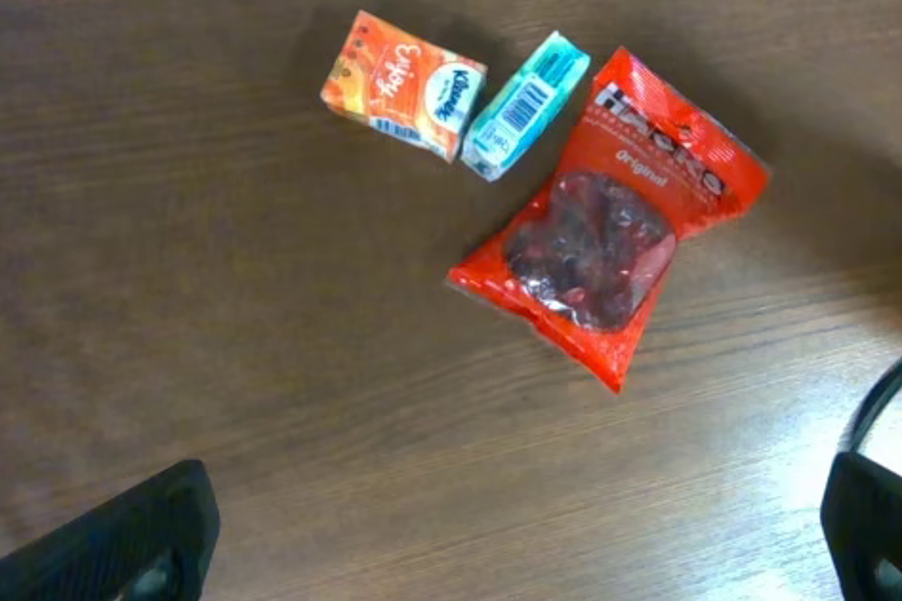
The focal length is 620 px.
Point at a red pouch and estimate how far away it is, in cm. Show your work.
Location: (656, 176)
Edges: (536, 329), (699, 110)
Apparent size = sqrt((699 - 536)^2 + (329 - 110)^2) = 273 px
True size ≈ 15.1 cm
Distance from the camera = focal length * true size / apparent size = 620 * 15.1 / 273 = 34.3 cm
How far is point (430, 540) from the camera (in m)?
0.347
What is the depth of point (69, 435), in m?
0.318
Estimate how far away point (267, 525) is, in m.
0.333
